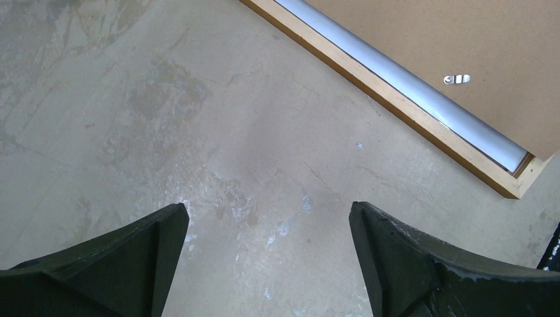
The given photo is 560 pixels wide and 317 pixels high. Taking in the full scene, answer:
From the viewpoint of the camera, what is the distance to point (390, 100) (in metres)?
0.300

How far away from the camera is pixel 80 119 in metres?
0.327

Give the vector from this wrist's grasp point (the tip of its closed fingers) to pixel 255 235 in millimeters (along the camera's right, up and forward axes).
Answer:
(-24, -57, 164)

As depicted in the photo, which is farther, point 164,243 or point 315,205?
point 315,205

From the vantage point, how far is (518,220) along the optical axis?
0.992 feet

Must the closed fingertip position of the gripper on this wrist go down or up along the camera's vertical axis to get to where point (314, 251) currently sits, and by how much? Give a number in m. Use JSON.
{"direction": "down", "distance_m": 0.074}

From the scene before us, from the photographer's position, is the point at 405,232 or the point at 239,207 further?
the point at 239,207

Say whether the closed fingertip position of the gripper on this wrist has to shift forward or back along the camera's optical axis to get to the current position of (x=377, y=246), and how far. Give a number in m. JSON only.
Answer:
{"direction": "back", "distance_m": 0.031}

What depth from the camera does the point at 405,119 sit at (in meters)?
0.306

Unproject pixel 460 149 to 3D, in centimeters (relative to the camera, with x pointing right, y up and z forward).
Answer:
(18.2, 1.2, 29.1)

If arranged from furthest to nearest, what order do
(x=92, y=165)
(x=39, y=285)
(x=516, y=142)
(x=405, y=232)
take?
1. (x=92, y=165)
2. (x=516, y=142)
3. (x=405, y=232)
4. (x=39, y=285)

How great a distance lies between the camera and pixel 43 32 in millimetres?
335

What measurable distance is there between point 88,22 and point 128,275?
0.363 m

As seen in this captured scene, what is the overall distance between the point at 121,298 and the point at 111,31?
347mm

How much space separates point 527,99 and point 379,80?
6.25 inches

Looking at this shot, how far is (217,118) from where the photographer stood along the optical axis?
12.62 inches

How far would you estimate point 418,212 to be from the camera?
0.307 m

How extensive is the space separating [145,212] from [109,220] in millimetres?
43

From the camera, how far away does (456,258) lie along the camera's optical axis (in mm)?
76

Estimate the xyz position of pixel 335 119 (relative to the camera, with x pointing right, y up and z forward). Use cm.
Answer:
(5.7, 4.6, 31.6)

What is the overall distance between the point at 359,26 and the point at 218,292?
33.6 centimetres

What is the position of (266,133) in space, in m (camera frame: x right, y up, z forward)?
(-0.020, 0.031, 0.318)

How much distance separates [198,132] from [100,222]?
5.98 inches

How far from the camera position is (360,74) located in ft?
0.997

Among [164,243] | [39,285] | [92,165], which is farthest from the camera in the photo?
[92,165]

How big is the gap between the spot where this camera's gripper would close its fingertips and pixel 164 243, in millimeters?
53

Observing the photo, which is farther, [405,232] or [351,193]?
[351,193]
